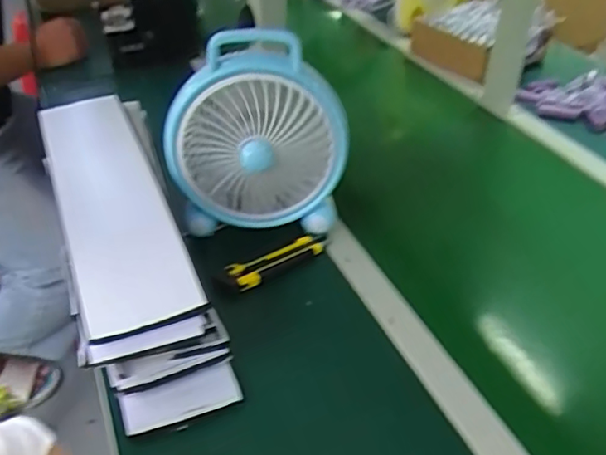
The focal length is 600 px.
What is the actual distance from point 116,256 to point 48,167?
0.239 m

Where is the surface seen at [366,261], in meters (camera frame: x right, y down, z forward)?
(0.077, 0.041, 0.736)

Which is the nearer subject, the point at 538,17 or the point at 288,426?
the point at 288,426

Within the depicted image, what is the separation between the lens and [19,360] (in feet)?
4.528

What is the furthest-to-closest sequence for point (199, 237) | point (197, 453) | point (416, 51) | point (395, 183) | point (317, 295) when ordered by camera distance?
point (395, 183), point (416, 51), point (199, 237), point (317, 295), point (197, 453)

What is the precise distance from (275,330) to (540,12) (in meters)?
0.959

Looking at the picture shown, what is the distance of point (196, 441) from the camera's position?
1.825 feet

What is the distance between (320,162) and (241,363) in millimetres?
261

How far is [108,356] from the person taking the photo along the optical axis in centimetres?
52.8

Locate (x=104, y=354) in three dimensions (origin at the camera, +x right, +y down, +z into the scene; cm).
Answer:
(-17.5, 11.3, 52.6)

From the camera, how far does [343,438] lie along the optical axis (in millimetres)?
593

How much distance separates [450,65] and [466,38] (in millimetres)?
68

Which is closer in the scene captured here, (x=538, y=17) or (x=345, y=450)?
(x=345, y=450)

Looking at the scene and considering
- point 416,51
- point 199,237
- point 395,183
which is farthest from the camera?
point 395,183

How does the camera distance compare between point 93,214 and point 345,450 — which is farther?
point 93,214

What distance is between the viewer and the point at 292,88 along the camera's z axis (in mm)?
661

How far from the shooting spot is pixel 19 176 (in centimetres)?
107.9

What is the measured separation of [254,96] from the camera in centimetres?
71.3

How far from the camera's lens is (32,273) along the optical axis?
117.7cm

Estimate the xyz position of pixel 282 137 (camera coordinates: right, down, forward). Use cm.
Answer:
(-2.4, -10.5, 69.9)

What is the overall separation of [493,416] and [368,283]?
0.677ft

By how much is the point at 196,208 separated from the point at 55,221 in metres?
0.493

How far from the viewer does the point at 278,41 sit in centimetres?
68.8
